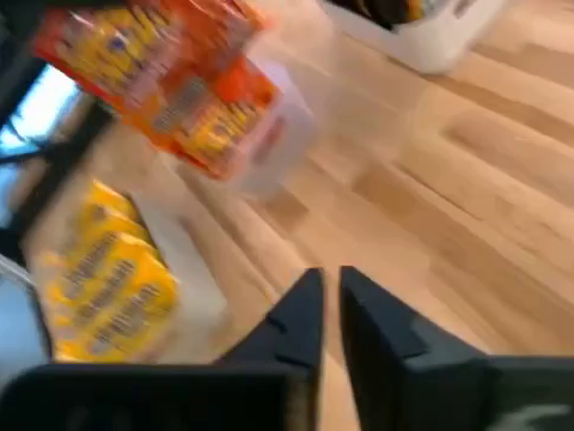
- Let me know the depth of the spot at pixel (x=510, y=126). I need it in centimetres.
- Estimated at 33.8cm.
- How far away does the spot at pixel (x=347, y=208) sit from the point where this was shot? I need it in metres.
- The depth is 0.396m.
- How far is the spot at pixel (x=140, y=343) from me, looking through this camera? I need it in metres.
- 0.382m, roughly.
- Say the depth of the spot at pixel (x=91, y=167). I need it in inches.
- 26.8in from the camera.
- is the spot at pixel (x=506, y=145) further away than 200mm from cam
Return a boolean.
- true
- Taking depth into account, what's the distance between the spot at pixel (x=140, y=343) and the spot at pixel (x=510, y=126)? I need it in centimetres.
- They're about 40.1cm apart.
